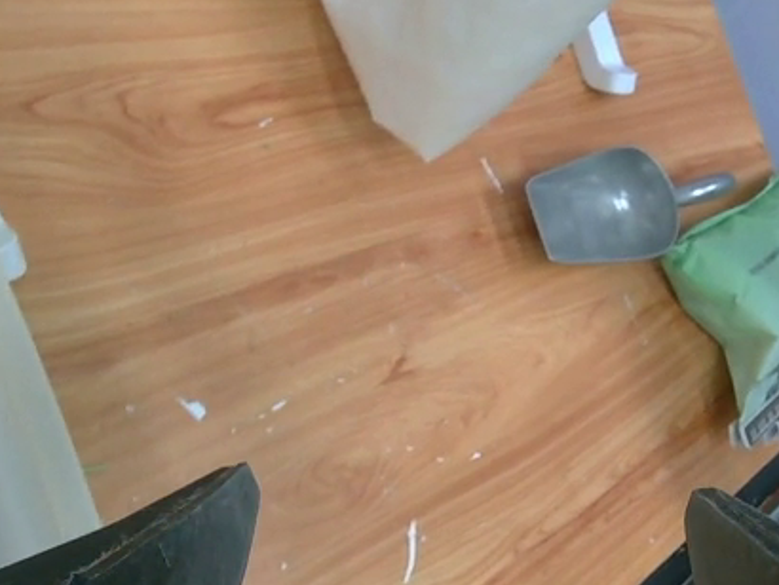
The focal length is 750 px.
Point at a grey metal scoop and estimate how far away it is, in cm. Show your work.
Position in the image: (605, 209)
Opposite edges: (624, 146), (643, 259)
Apparent size = √((643 - 624)² + (259 - 146)²) = 115 px
Real size ≈ 8.0 cm
Depth = focal length × real size / apparent size = 750 × 8.0 / 115 = 52.2 cm
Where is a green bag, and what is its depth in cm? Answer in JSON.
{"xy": [766, 276], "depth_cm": 56.6}
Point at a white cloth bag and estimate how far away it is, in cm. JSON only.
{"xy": [449, 21], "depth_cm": 33.8}
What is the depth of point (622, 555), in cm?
50.7
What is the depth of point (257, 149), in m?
0.39
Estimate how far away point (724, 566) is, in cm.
12.3
